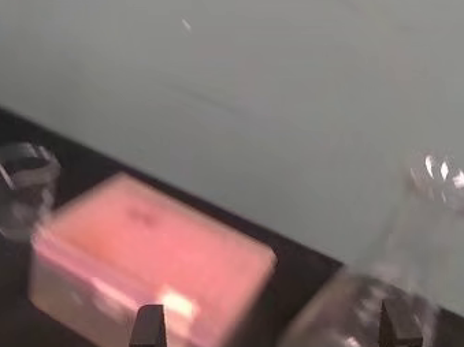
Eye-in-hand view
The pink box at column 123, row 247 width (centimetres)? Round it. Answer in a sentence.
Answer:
From the image, the width of the pink box at column 123, row 247 is estimated at 12 centimetres.
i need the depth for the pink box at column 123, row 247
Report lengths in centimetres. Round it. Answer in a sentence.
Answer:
Looking through the camera, the pink box at column 123, row 247 is about 30 centimetres away.
